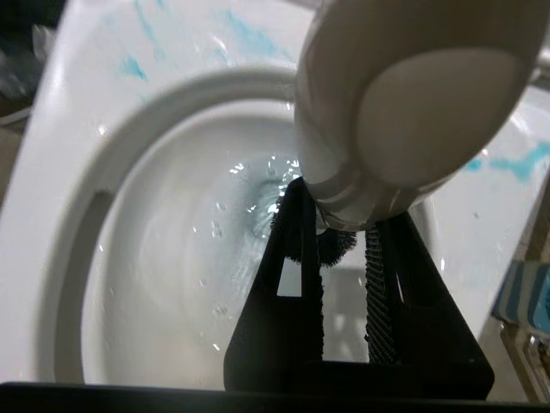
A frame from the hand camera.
Input: Next, the distance between the surface at [4, 326] and the surface at [169, 265]. Use mm.
Output: 158 millimeters
Input: Of the surface at [4, 326] and the surface at [158, 315], which sits deeper in the scene?
Output: the surface at [158, 315]
Input: in the picture how much farther away the surface at [169, 265] is than the surface at [217, 116]
Use mm.
Output: 62 millimeters
Input: Between the surface at [91, 276] and the surface at [435, 225], which is further from where the shot was taken?
Output: the surface at [91, 276]
Input: What distance separates the surface at [492, 226] from the camera in mm?
Output: 274 millimeters
